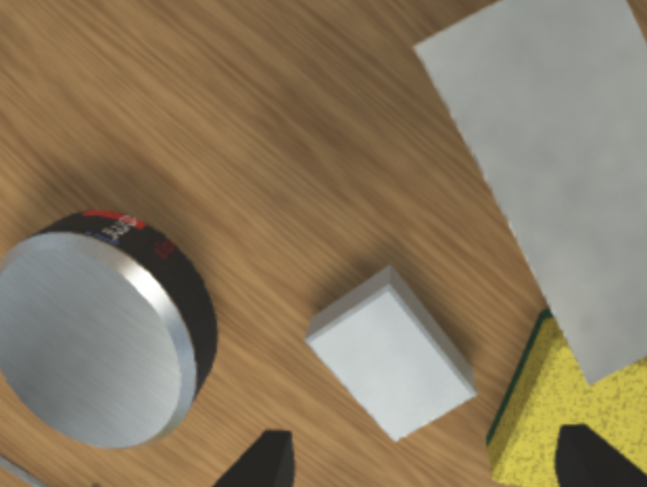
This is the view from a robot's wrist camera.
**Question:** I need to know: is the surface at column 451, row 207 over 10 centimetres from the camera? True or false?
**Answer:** true

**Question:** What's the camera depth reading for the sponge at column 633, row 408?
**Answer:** 18.3 centimetres

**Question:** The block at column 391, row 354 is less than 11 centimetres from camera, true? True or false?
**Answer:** false

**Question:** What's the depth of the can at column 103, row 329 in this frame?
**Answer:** 18.8 centimetres

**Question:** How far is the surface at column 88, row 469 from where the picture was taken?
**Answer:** 25.7 centimetres

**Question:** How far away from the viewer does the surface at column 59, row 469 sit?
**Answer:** 26.0 centimetres

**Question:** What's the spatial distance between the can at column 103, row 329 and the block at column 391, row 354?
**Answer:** 9.4 centimetres

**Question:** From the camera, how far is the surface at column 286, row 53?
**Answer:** 18.6 centimetres

